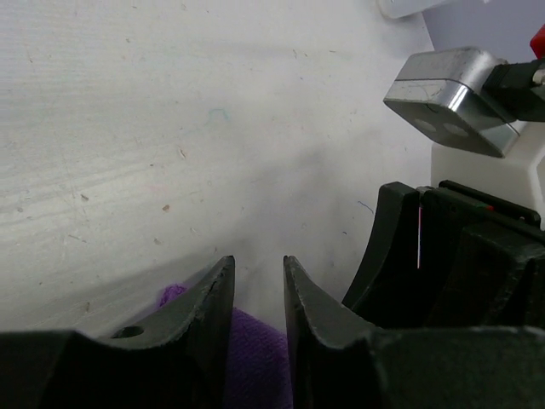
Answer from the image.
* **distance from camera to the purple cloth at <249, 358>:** 12.6 cm
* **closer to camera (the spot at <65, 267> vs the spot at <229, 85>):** The spot at <65, 267>
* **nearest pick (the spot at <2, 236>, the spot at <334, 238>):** The spot at <2, 236>
